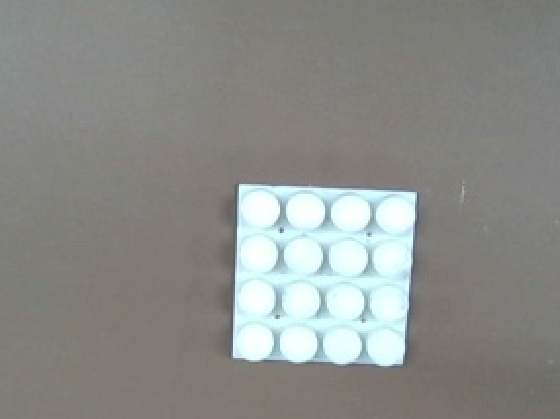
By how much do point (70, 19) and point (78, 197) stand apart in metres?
0.121

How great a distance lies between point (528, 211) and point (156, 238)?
0.270 m

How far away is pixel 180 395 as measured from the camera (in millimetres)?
581

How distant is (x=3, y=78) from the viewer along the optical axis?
56.5 centimetres

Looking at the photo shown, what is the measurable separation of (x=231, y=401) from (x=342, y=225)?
0.509ft

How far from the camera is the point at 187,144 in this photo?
1.873ft

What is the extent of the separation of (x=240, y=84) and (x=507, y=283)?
0.241m

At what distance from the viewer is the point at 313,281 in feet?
1.874

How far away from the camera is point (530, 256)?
580mm

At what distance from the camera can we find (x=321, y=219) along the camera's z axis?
566 millimetres

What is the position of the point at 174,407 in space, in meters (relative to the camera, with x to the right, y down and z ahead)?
(-0.079, 0.149, 0.581)

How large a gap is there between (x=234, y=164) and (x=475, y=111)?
0.572 feet

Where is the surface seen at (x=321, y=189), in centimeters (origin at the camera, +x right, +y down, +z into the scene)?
(3.0, -1.3, 57.4)

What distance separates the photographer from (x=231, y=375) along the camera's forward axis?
58.1 centimetres

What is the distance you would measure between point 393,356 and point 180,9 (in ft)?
0.940

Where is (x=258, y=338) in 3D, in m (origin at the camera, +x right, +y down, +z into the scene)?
(-0.016, 0.094, 0.569)

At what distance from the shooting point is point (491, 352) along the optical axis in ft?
1.916

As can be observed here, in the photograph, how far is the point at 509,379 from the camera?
585mm
